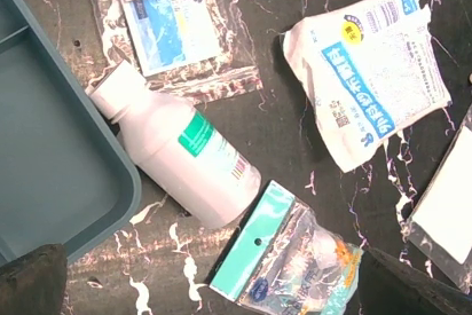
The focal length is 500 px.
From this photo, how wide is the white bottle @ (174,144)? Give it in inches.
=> 1.6 in
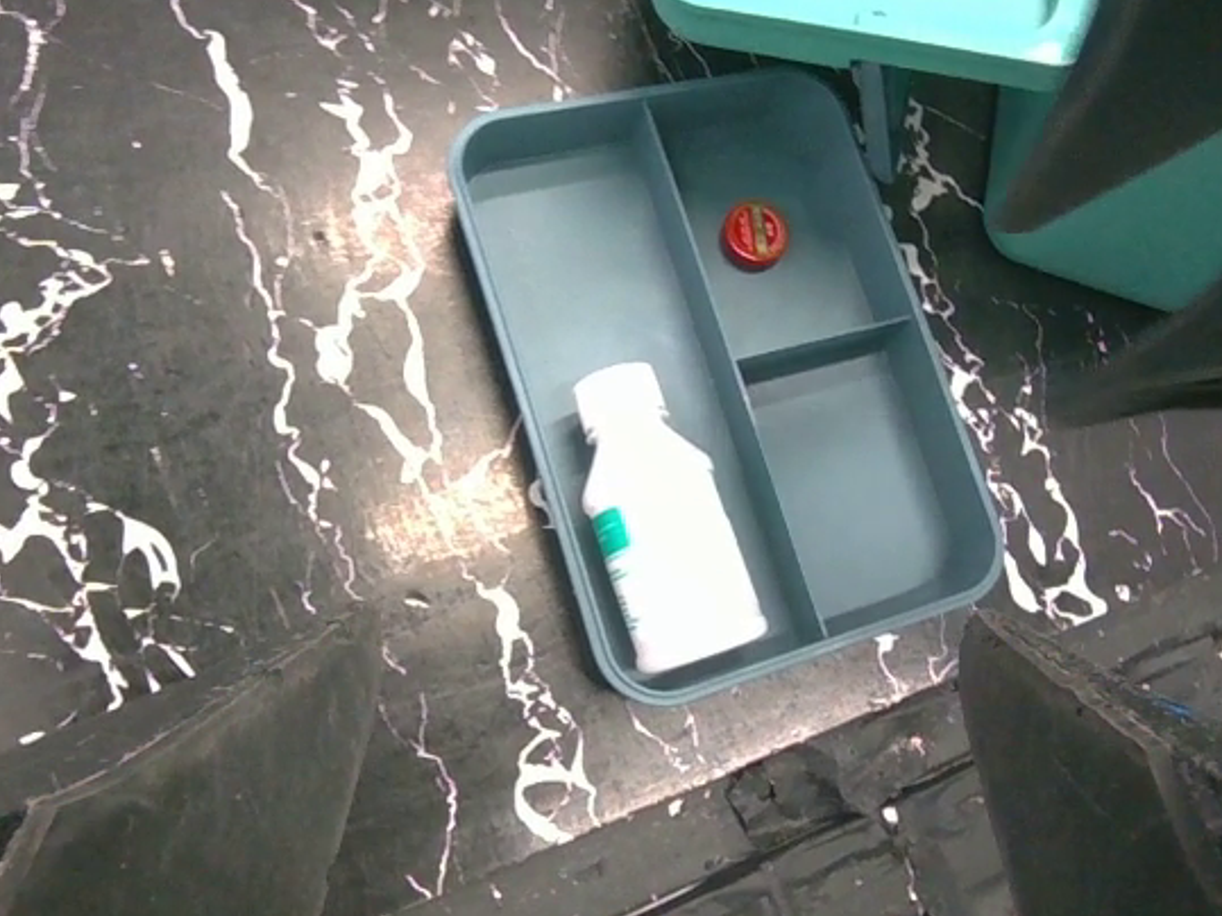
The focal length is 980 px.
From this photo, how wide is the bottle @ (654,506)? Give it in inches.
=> 1.7 in
